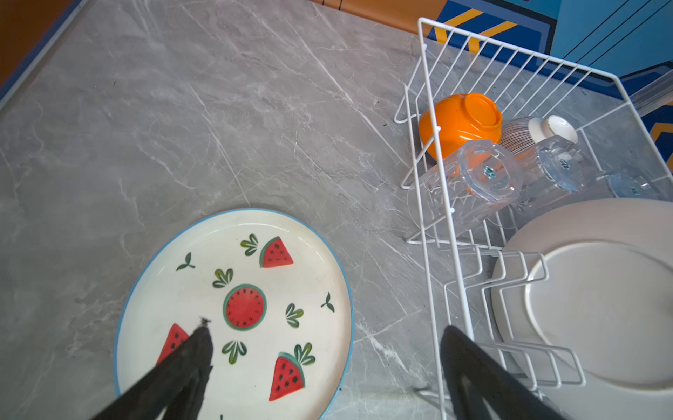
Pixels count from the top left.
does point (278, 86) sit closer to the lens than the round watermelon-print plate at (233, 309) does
Nope
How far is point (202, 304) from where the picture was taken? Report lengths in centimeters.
22.4 cm
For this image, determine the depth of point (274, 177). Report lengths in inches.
11.8 in
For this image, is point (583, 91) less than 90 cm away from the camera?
Yep
